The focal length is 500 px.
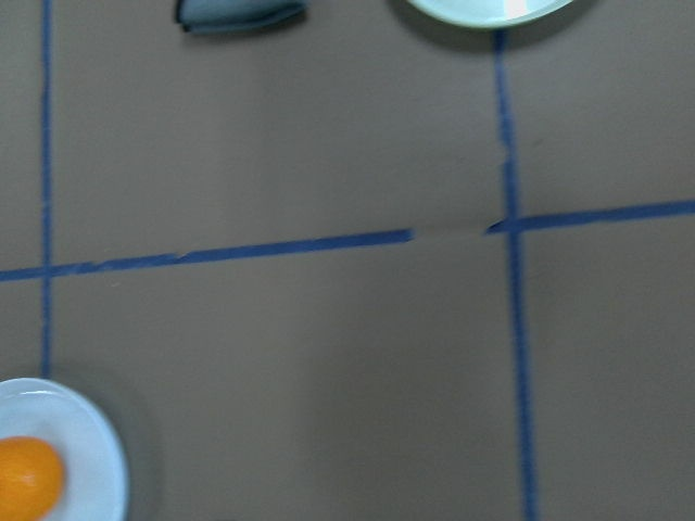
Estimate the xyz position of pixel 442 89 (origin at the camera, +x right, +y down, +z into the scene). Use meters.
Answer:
(0.071, -0.129, 0.383)

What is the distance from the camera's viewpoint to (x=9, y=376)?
1.478ft

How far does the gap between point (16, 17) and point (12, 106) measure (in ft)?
0.29

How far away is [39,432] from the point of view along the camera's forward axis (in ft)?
1.42

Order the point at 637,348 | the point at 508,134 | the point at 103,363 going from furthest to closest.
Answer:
the point at 103,363 > the point at 508,134 > the point at 637,348

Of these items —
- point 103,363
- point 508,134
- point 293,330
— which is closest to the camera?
point 508,134

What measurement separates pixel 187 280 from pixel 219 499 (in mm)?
177

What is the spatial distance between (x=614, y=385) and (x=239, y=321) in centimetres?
27.8

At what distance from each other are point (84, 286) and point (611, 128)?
1.451 feet

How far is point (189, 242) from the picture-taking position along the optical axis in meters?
0.42

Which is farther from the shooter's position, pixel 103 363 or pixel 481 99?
pixel 103 363

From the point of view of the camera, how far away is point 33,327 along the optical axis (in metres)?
0.45

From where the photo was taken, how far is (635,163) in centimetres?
35.0

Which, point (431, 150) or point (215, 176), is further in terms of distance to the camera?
point (215, 176)

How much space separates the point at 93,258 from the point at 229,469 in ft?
0.71

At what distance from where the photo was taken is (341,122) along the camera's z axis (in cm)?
39.9

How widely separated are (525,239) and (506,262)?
21 millimetres

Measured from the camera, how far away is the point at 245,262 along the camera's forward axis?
40.8 cm

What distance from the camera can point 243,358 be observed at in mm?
402

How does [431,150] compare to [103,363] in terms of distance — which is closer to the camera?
[431,150]

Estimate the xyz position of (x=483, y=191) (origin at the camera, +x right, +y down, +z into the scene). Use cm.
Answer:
(9.9, -5.0, 37.0)

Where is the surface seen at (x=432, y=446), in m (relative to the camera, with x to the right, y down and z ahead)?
(0.061, 0.136, 0.364)

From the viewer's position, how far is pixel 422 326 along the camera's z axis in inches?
14.66
